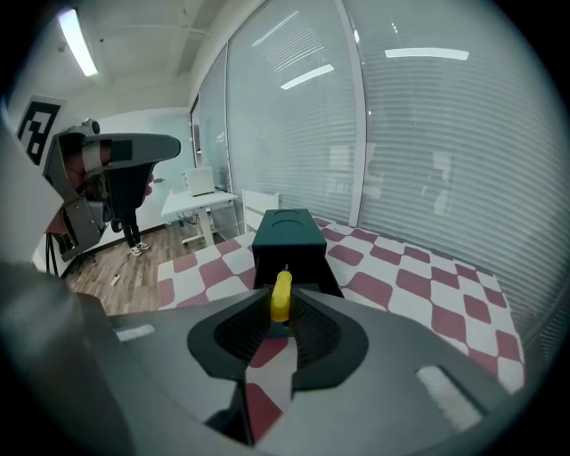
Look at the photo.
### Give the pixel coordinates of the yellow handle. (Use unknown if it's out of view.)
(x=281, y=295)

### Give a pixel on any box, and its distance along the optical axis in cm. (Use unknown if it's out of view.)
(x=288, y=234), 29 centimeters

